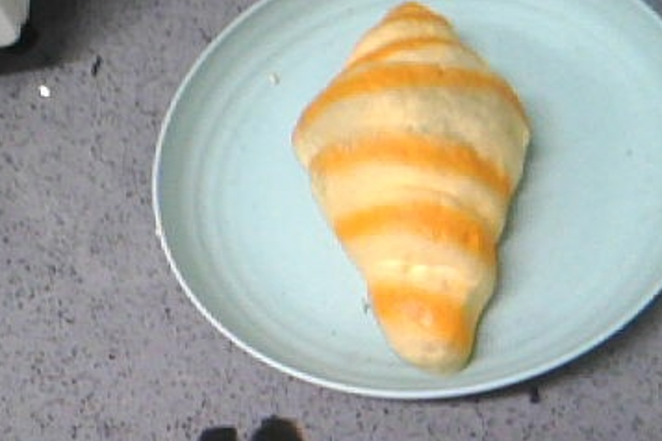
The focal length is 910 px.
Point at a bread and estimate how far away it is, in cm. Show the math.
Pixel: (410, 145)
Endpoints: (336, 234), (529, 136)
Size in pixels = √((529 - 336)² + (234 - 136)²) = 216 px
Physical size ≈ 7.6 cm
Depth = focal length × physical size / size in pixels = 910 × 7.6 / 216 = 32.0 cm
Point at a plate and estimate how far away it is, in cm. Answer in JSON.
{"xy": [609, 208], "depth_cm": 32.3}
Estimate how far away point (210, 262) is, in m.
0.348
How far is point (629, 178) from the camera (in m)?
0.326
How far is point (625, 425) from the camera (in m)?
0.290
